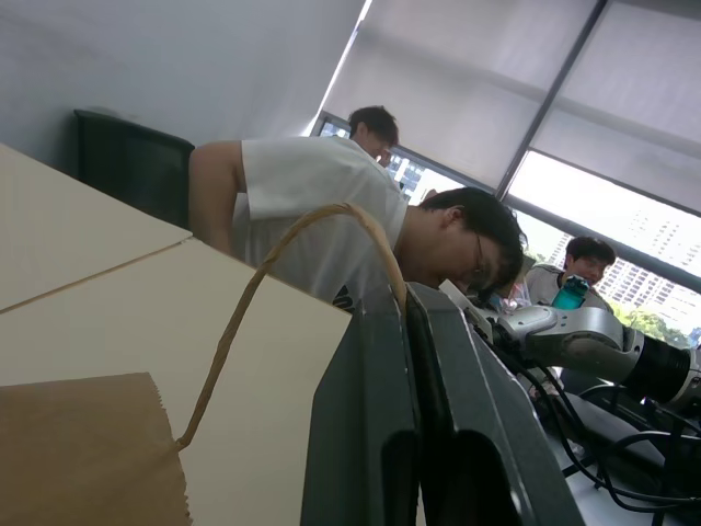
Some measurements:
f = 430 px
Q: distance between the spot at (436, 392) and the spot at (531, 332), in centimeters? 42.4 centimeters
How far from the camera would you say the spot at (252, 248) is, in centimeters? 90.9 centimeters
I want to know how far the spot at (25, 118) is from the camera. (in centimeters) 87.8 centimeters
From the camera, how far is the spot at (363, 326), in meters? 0.071 meters
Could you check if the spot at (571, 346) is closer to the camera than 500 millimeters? yep
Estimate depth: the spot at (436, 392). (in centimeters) 6.3 centimeters
